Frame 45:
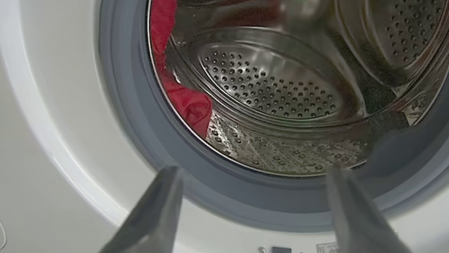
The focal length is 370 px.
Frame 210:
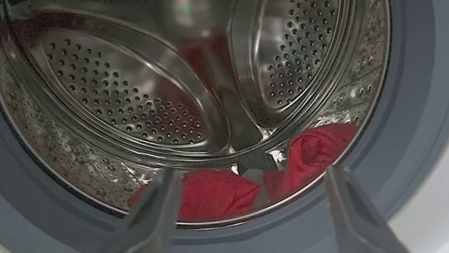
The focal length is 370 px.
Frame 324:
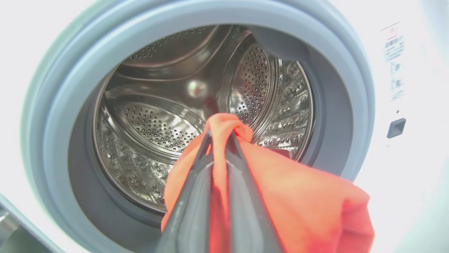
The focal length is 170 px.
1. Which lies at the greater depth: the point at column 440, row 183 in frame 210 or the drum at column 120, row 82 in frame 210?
The drum at column 120, row 82 in frame 210
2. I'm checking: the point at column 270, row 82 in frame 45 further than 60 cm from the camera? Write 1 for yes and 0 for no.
1
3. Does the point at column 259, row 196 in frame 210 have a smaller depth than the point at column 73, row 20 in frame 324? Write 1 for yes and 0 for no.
0
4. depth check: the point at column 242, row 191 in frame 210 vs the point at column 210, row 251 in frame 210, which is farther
The point at column 242, row 191 in frame 210
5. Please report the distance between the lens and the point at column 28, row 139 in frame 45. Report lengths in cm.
38.8 cm
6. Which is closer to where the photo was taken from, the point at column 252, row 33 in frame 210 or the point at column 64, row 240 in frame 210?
The point at column 64, row 240 in frame 210
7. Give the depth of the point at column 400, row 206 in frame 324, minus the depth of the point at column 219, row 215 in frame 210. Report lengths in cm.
-18.8 cm
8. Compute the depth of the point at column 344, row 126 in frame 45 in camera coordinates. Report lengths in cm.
75.9 cm
